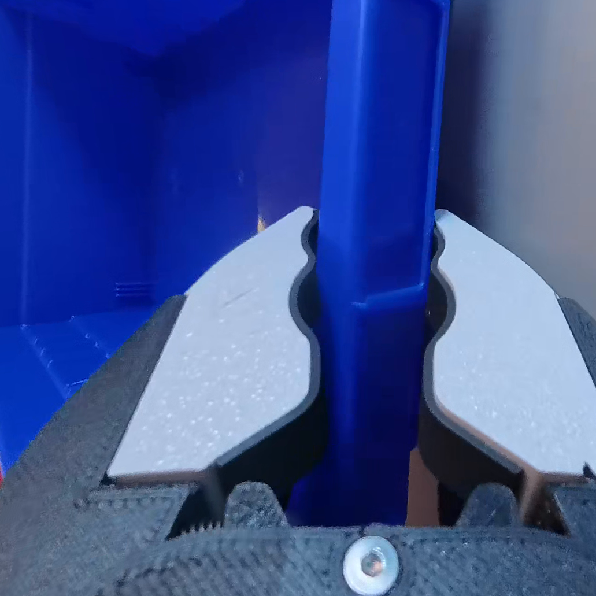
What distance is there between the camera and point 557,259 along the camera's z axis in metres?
0.11

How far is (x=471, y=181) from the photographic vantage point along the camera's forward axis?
0.13 metres

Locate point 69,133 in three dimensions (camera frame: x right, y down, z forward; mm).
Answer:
(-143, -110, 321)

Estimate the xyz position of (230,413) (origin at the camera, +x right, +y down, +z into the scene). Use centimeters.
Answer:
(-0.9, 1.7, 7.5)

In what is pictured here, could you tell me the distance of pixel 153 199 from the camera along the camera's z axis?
13.88 inches

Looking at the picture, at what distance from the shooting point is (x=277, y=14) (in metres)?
0.21

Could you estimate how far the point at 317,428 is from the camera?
0.257ft

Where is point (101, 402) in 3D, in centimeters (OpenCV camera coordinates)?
(-2.9, 1.5, 8.0)

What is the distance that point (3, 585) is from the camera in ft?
0.20

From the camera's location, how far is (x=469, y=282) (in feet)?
0.31

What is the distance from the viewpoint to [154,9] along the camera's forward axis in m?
0.27

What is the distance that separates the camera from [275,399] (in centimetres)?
7.6
